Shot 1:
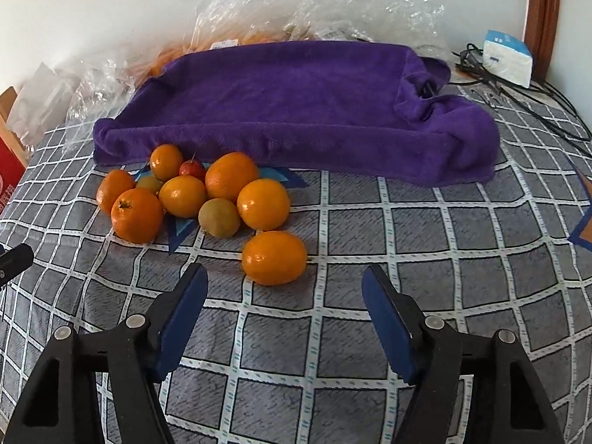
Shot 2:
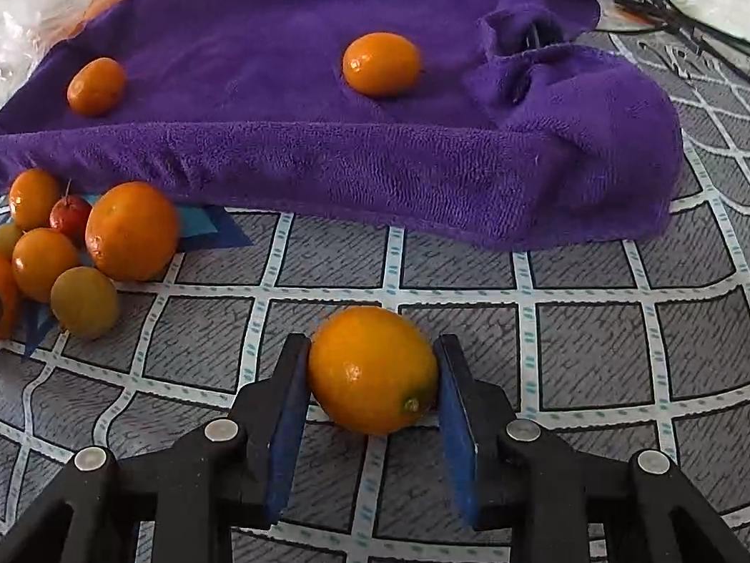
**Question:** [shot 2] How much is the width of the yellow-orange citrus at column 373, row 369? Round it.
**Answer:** about 3 centimeters

